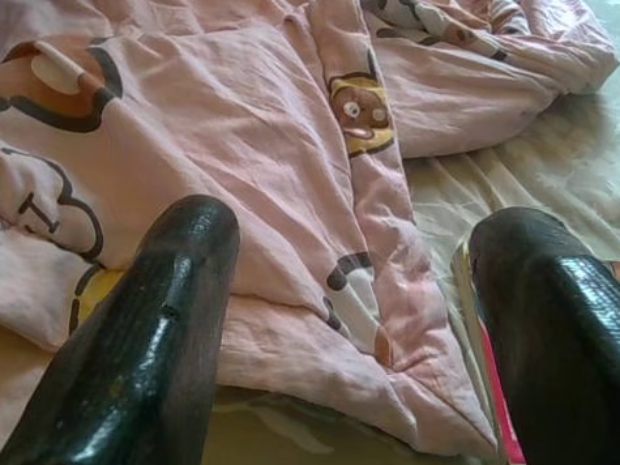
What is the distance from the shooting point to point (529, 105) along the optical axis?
47.4cm

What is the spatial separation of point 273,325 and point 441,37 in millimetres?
326

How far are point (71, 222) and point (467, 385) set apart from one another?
22.7cm

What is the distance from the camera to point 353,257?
0.32 meters

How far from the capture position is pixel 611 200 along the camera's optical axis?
1.521ft

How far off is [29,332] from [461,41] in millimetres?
404

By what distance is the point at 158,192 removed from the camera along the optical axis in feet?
0.91

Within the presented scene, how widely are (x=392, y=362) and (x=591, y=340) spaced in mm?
242

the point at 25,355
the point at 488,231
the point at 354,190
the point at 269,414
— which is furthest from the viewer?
the point at 354,190

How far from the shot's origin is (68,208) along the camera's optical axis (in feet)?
0.88

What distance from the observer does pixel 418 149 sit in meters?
0.41

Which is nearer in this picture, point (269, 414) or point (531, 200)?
point (269, 414)

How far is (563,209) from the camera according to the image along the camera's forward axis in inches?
17.42

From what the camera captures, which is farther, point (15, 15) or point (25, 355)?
point (15, 15)

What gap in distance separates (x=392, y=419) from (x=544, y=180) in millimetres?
290

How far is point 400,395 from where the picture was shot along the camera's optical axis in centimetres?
27.9

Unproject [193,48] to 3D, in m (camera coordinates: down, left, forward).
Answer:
(-0.125, 0.080, 0.353)

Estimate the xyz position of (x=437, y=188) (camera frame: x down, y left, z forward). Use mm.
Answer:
(-35, -102, 421)

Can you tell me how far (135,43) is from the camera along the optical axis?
33.5 cm

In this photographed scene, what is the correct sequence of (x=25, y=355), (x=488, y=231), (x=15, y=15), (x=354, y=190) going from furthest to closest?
(x=15, y=15) > (x=354, y=190) > (x=25, y=355) > (x=488, y=231)

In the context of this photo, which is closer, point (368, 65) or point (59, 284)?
point (59, 284)

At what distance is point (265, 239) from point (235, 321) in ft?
0.15

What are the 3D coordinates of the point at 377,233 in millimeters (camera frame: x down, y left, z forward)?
(0, -43, 340)
